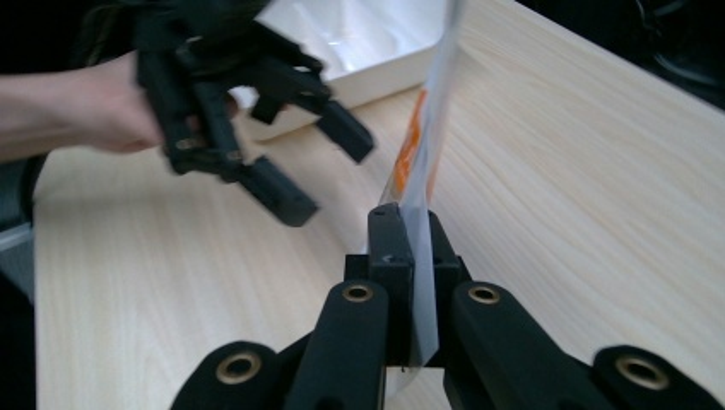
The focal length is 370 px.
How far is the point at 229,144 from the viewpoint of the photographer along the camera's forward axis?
181mm

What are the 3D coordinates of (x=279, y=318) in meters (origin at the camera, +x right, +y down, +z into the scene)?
(-0.058, 0.080, 0.261)

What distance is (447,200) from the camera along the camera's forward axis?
31.1 cm

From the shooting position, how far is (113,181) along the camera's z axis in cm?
34.9

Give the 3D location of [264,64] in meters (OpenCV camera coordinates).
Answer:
(-0.057, -0.082, 0.216)

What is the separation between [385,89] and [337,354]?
35.2 cm

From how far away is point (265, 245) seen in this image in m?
0.297

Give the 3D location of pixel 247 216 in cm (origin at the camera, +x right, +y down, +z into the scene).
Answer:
(-9.7, 1.0, 31.5)

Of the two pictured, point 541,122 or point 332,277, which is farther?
point 541,122

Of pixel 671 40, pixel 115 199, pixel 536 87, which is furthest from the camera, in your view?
pixel 671 40

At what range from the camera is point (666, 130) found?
1.123ft

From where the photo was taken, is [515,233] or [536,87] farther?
[536,87]

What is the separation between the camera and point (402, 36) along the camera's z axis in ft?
1.455

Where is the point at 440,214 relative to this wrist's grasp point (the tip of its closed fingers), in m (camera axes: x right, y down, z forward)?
(0.055, 0.001, 0.190)

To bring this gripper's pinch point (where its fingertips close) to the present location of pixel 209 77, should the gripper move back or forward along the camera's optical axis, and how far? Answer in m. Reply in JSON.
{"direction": "forward", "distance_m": 0.079}

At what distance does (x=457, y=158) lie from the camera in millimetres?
337

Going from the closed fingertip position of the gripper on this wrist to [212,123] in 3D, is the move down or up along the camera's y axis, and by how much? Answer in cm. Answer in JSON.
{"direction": "up", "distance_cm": 4.7}

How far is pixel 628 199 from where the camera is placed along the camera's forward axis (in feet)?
0.986

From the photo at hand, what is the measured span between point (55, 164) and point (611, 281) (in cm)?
50.2

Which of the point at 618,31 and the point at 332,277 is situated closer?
the point at 332,277

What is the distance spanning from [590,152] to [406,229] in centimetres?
31.4

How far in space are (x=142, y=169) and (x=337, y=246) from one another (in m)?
0.213

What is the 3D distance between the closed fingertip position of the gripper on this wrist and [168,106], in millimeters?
130

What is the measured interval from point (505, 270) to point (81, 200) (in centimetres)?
37.2

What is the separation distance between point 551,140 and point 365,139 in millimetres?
206

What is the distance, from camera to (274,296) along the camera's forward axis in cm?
27.1

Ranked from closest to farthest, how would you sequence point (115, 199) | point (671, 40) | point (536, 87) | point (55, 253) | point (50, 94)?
point (50, 94) → point (55, 253) → point (115, 199) → point (536, 87) → point (671, 40)
